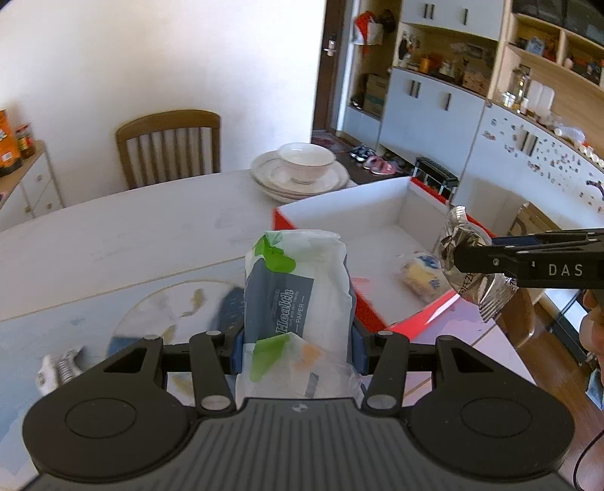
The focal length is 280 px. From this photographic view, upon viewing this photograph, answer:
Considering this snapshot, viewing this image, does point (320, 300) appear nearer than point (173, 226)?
Yes

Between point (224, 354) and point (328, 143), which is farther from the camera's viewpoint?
point (328, 143)

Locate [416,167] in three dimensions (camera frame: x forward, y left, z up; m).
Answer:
(2.052, -0.934, 0.673)

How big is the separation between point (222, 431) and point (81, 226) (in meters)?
0.604

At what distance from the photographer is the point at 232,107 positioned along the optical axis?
3.685 ft

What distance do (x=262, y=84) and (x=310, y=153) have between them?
0.796m

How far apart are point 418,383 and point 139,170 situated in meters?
1.257

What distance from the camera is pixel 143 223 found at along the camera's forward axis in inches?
18.98

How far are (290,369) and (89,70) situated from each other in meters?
1.264

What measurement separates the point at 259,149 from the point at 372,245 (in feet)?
3.352

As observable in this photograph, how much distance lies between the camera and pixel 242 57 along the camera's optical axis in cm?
98.0

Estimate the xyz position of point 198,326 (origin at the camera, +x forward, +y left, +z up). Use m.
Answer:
(0.339, 0.130, -0.095)

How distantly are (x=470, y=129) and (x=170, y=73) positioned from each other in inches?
75.13

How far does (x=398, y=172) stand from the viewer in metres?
2.485

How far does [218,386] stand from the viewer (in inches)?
2.62

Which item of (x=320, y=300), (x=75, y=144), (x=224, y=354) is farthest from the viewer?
(x=75, y=144)

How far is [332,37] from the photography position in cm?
239.3

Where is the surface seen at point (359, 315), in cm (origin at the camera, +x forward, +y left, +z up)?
(26.0, -5.7, -6.0)

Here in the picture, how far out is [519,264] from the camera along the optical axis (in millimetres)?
120

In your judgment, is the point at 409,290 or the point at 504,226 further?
the point at 504,226

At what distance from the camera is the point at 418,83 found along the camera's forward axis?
1.901m

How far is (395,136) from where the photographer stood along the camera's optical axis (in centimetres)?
235.7

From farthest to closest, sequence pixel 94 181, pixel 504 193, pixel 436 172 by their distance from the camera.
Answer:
pixel 436 172
pixel 504 193
pixel 94 181
